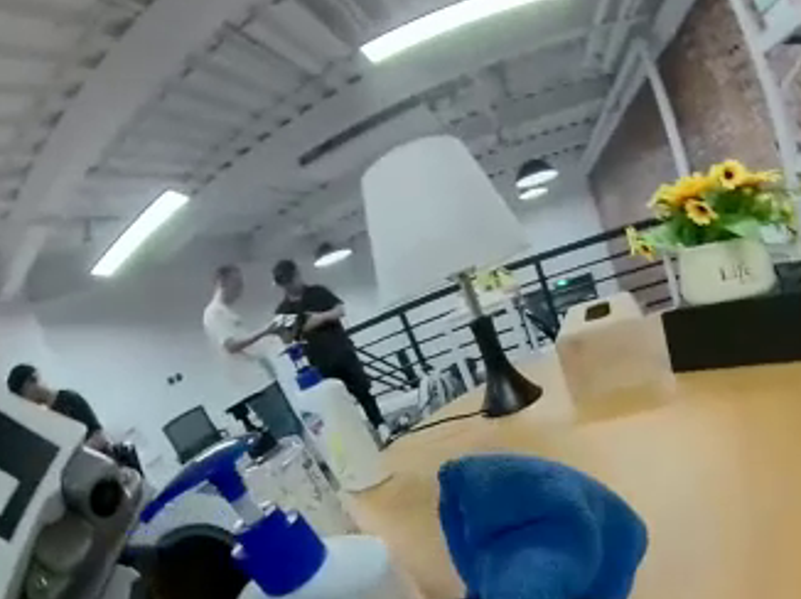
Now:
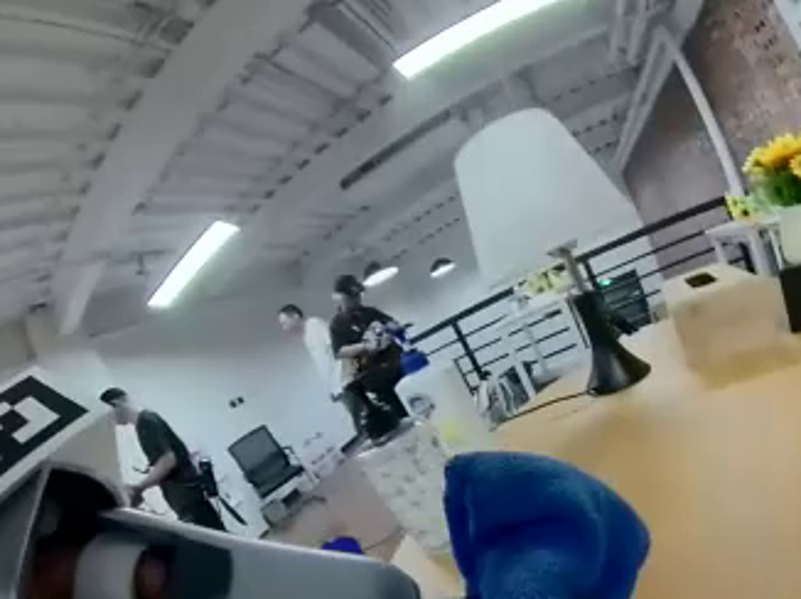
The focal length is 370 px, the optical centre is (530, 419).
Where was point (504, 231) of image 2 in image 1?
[405, 252]
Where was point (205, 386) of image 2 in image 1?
[144, 360]
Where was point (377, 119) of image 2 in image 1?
[343, 98]
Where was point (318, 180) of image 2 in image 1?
[277, 154]
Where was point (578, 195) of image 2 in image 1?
[473, 223]
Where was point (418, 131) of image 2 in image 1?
[384, 114]
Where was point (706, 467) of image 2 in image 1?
hidden
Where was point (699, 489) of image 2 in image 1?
hidden
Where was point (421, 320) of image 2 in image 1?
[370, 306]
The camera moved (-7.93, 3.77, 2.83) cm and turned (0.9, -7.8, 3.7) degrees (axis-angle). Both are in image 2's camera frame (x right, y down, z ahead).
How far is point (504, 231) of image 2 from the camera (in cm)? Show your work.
Same point in image 1: (405, 252)
Lens distortion: too large to triangulate
Depth by eye ≈ 39.3 cm
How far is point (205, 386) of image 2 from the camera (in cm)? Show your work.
Same point in image 1: (144, 360)
Lens distortion: too large to triangulate
Depth by eye ≈ 318.9 cm
